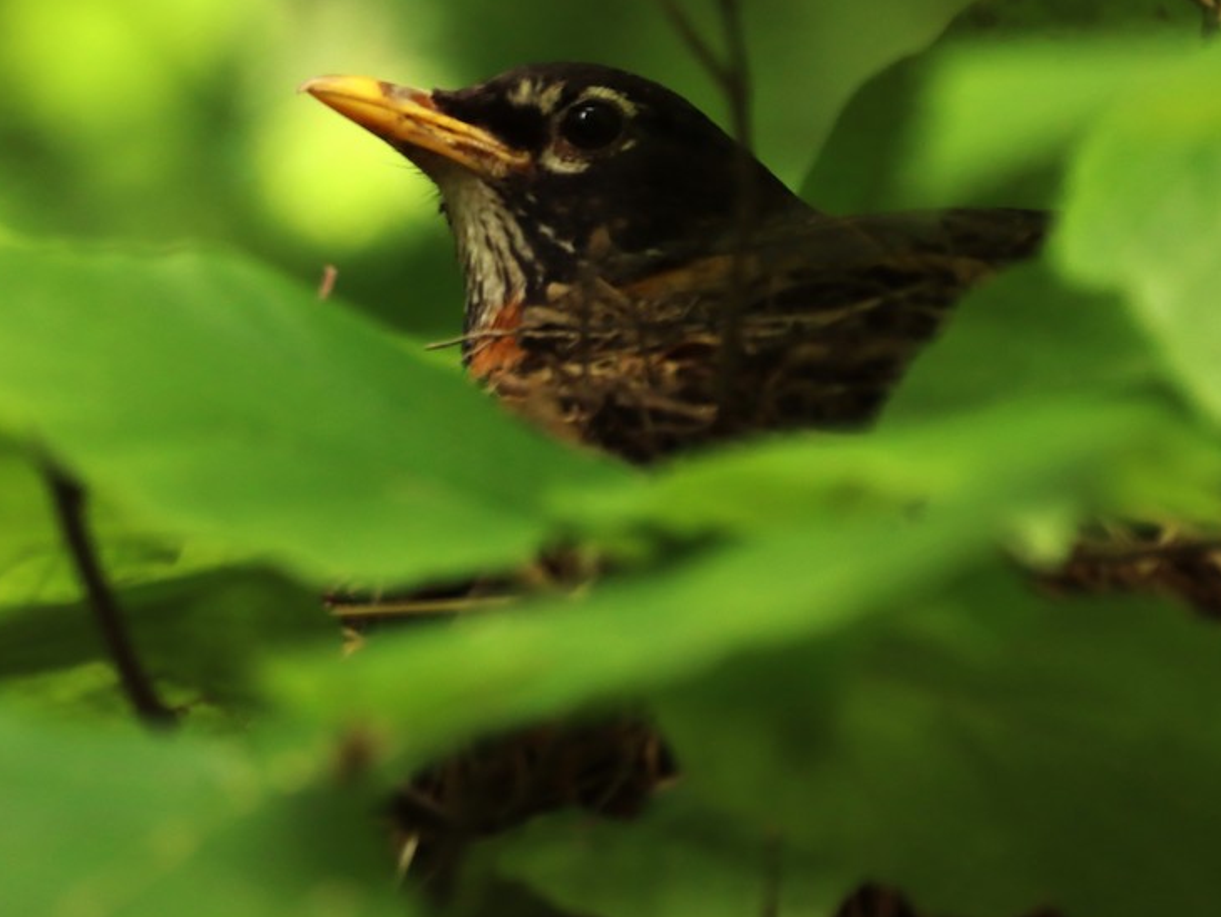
[request] depth from camera for the large green leaf at (199, 400)
[reply] It's 396 millimeters away.
[request] The green leaf at (770, 569) is how far from the large green leaf at (199, 400)?
[reply] Somewhere around 89 millimeters.
